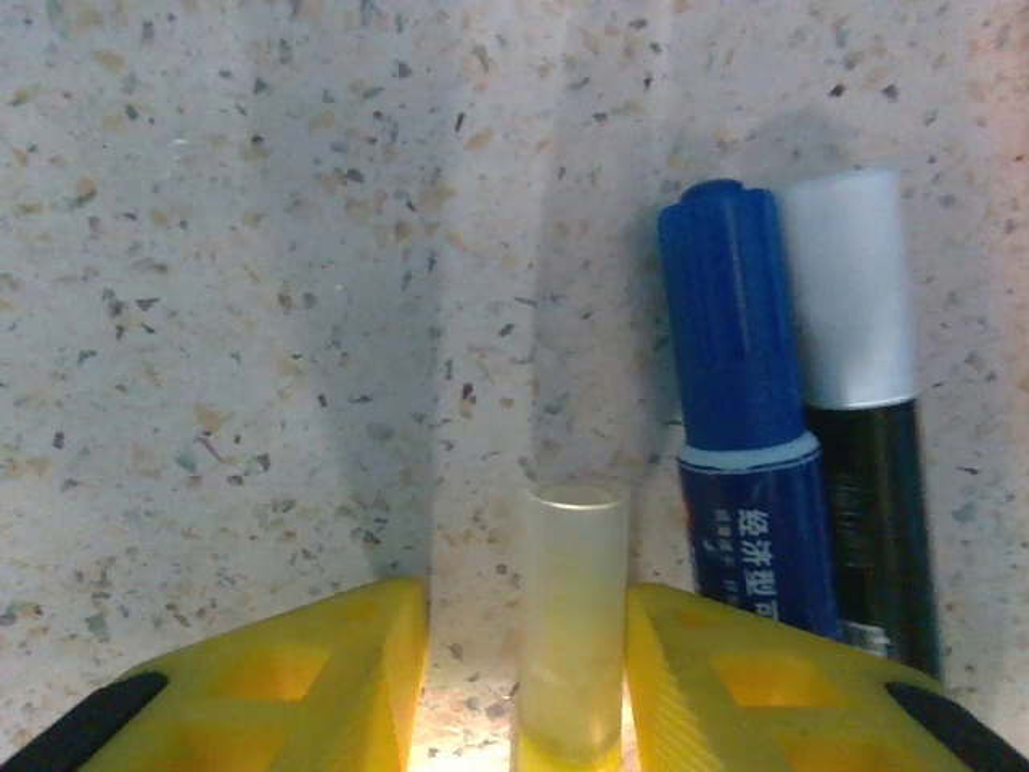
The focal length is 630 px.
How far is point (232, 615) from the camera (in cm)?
9.1
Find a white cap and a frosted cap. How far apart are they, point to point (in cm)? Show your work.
White cap: pixel (851, 290), depth ~ 8.1 cm
Frosted cap: pixel (571, 597), depth ~ 8.9 cm
Gap across the image ~ 5.6 cm
Depth gap = 8.9 - 8.1 = 0.8 cm
Total distance = sqrt(gap across the image**2 + depth gap**2) = sqrt(5.6**2 + 0.8**2) = 5.7 cm
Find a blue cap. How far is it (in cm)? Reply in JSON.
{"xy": [732, 316], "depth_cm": 7.9}
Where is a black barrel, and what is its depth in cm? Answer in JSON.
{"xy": [875, 515], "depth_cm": 8.5}
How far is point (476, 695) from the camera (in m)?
0.097
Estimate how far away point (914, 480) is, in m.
0.087
